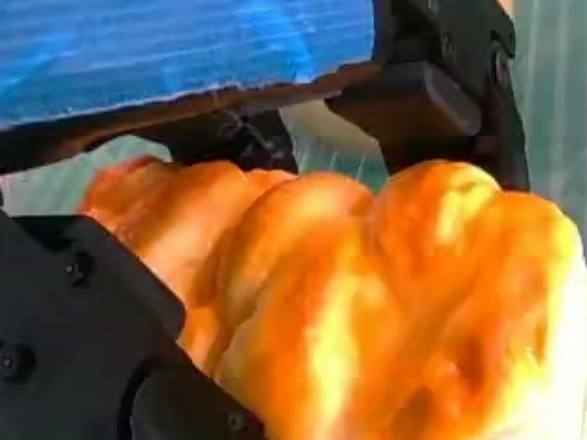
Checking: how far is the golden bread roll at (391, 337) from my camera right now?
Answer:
approx. 121 mm
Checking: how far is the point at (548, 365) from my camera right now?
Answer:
approx. 107 mm
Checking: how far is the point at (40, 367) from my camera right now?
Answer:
approx. 82 mm
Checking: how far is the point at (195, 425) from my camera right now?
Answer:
approx. 98 mm
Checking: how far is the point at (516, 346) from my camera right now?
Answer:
approx. 108 mm
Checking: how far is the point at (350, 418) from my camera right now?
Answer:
approx. 118 mm
